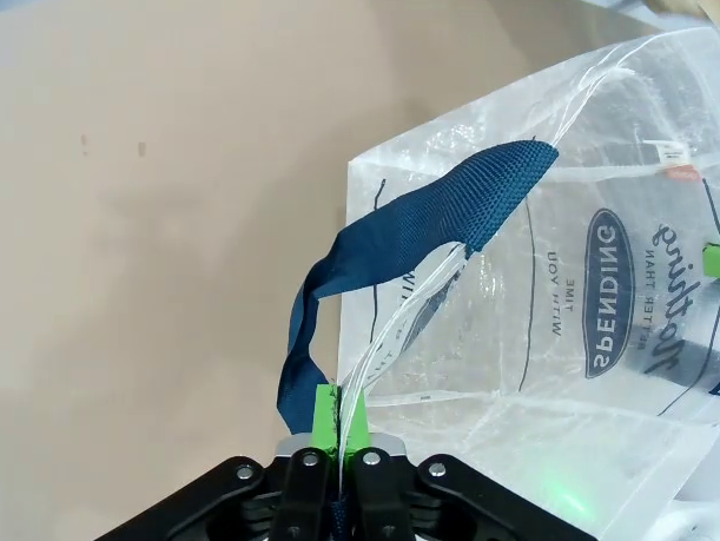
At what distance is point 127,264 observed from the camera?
33.2 cm

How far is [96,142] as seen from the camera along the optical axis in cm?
31.3

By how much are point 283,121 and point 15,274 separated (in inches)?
11.16

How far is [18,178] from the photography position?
0.289m

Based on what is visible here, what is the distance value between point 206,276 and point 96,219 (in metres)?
0.113

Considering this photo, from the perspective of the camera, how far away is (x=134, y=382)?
0.339m

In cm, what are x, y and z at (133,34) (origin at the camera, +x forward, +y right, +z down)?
(31.4, -20.5, -22.0)

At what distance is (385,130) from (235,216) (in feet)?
0.541

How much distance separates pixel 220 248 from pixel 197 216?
3.5 cm

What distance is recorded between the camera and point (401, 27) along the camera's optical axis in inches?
15.59

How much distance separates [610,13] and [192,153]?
0.638m

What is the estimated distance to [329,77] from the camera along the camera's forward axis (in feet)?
1.238

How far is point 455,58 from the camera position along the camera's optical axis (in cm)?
41.9

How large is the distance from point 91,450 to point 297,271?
0.268m

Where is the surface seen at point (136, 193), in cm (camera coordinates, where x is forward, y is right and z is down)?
(33.0, -19.2, -6.7)

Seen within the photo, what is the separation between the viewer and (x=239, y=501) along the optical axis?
0.293ft

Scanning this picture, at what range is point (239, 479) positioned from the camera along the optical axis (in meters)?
0.093

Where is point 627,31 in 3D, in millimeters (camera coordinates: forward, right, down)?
(516, 433, -387)
